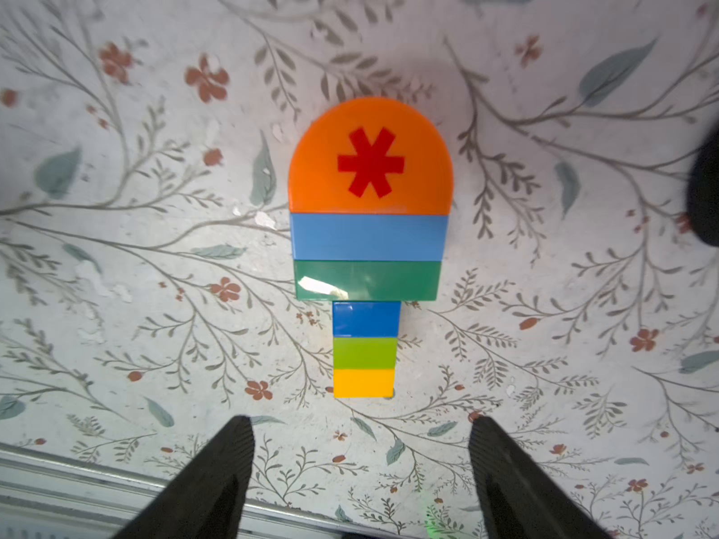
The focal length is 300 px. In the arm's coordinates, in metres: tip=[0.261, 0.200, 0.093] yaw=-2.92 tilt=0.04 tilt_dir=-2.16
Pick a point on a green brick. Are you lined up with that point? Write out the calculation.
Green brick: pixel (371, 281)
Going straight down, the gripper lands at: (359, 327)
Offset right in the image ≈ 0.004 m
Offset up in the image ≈ 0.027 m
Image right, in the arm's axes = (cos(yaw), sin(yaw)) = (cos(-2.92), sin(-2.92)) = (-0.976, -0.220)
Image up, in the arm's axes = (-sin(yaw), cos(yaw)) = (0.220, -0.976)
Move = offset right · image right + offset up · image up = 0.004 · (-0.976, -0.220) + 0.027 · (0.220, -0.976) = (0.002, -0.027) m
New position = tip + move = (0.261, 0.200) + (0.002, -0.027) = (0.263, 0.173) m
Distance to move = √(0.002² + (-0.027)²) = 0.027 m
Lined up (within 0.02 m)? 0.027 ≥ 0.02, so no
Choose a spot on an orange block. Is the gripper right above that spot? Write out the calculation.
Orange block: pixel (416, 192)
Going straight down, the gripper lands at: (359, 327)
Offset right in the image ≈ 0.021 m
Offset up in the image ≈ 0.061 m
Image right, in the arm's axes = (cos(yaw), sin(yaw)) = (cos(-2.92), sin(-2.92)) = (-0.976, -0.220)
Image up, in the arm's axes = (-sin(yaw), cos(yaw)) = (0.220, -0.976)
Move = offset right · image right + offset up · image up = 0.021 · (-0.976, -0.220) + 0.061 · (0.220, -0.976) = (-0.007, -0.064) m
New position = tip + move = (0.261, 0.200) + (-0.007, -0.064) = (0.254, 0.136) m
Distance to move = √((-0.007)² + (-0.064)²) = 0.064 m
Lined up (within 0.02 m)? 0.064 ≥ 0.02, so no
